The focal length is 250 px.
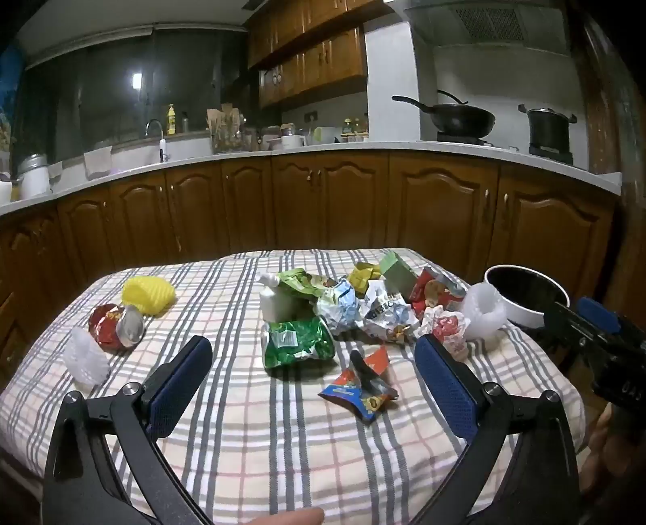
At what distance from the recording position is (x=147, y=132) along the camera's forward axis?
133.8 centimetres

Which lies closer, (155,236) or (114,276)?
(114,276)

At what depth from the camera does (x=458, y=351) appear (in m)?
0.234

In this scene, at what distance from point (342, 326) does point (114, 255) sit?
1404 millimetres

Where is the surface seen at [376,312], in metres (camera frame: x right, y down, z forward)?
(0.079, 0.057, 0.291)

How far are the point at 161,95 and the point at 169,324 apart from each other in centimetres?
210.9

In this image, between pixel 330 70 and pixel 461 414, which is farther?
pixel 330 70

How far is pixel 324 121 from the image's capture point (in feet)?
5.889

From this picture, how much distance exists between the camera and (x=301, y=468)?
0.500 feet

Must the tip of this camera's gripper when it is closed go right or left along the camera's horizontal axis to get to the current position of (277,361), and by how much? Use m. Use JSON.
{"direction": "left", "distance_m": 0.034}

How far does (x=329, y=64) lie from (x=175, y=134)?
1.220 meters

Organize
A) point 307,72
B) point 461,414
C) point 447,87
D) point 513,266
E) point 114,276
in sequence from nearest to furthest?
point 461,414 < point 513,266 < point 114,276 < point 447,87 < point 307,72

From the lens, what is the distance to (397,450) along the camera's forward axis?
0.517ft

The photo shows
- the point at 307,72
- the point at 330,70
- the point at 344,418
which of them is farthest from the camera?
the point at 307,72

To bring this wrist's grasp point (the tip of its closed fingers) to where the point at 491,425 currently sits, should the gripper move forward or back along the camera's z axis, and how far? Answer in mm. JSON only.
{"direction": "back", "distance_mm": 85}

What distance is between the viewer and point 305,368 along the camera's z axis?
0.866 ft

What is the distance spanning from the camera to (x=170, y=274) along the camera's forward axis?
493mm

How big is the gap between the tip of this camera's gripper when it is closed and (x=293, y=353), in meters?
0.131

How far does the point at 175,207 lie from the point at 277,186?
2.212 ft

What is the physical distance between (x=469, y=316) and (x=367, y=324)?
5.00 inches

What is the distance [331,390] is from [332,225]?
3.704ft

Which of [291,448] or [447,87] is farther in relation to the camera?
[447,87]

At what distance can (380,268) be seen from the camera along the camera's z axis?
0.368 meters

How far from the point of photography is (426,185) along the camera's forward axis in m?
0.827

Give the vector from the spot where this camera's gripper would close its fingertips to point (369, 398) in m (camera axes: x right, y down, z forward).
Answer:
(0.053, 0.085, 0.068)

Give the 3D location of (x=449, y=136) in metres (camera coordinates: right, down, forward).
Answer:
(0.599, -0.561, 0.854)

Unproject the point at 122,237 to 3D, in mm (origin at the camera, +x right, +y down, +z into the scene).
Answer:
(-1060, -158, 1107)
